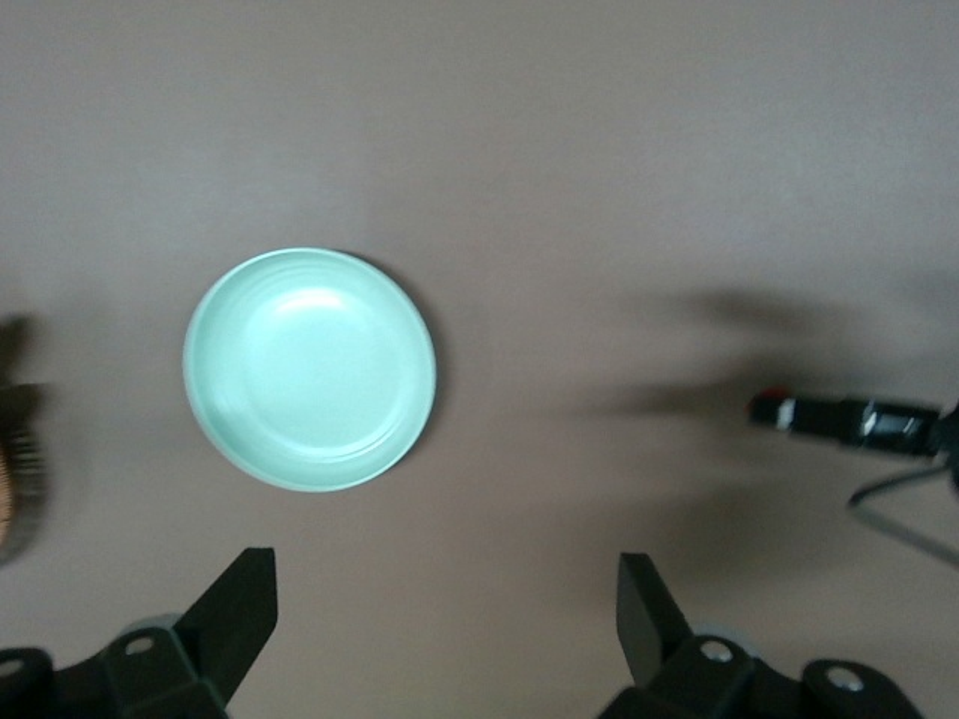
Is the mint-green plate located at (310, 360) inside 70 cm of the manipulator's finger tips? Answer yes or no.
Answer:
yes
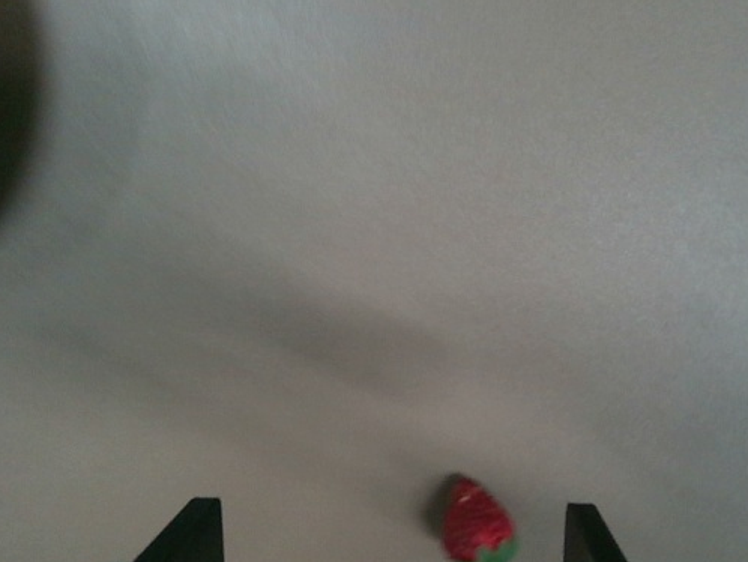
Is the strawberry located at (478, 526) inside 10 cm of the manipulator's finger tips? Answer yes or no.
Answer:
yes
